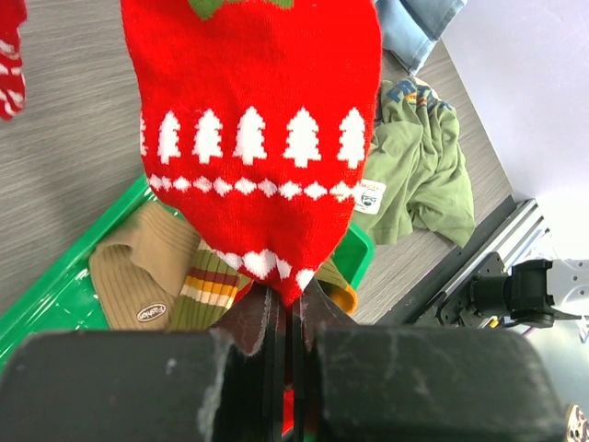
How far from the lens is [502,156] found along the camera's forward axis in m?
0.74

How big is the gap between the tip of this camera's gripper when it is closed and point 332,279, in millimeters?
236

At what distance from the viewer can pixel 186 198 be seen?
10.7 centimetres

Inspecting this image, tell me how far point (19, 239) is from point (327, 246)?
32.4cm

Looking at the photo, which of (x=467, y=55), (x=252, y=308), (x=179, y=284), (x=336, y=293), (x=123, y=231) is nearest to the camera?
(x=252, y=308)

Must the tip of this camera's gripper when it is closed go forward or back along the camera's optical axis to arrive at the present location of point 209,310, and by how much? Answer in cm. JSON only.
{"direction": "forward", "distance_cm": 16.9}

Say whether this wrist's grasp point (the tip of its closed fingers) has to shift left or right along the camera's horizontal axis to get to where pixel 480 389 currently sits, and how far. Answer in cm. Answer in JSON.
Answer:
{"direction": "right", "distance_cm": 1.9}

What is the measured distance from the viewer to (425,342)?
0.03 m

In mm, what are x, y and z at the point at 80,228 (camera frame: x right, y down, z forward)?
(-201, 6, 335)

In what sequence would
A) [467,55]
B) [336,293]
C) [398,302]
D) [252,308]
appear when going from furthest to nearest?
1. [467,55]
2. [398,302]
3. [336,293]
4. [252,308]

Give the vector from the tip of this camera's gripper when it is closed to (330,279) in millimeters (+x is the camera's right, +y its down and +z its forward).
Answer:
(40, 41, 228)

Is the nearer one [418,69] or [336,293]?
[336,293]

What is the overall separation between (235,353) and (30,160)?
378 mm

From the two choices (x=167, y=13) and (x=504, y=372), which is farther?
(x=167, y=13)

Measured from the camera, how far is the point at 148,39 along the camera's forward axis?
0.10 metres

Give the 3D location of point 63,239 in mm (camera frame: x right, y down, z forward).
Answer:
(-212, 15, 326)

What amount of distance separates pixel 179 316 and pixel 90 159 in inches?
6.89

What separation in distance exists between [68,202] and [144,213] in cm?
6.9

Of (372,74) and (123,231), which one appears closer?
(372,74)

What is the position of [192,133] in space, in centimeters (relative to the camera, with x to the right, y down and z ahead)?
(-2.9, -2.5, 10.1)

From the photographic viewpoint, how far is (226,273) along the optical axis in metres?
0.33

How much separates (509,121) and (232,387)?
2.750 ft

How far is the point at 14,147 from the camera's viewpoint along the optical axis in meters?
0.32

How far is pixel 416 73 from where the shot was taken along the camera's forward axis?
0.62m

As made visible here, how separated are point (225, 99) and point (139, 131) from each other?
32.2 cm

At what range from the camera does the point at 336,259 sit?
0.45 m

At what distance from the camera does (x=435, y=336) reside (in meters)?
0.03
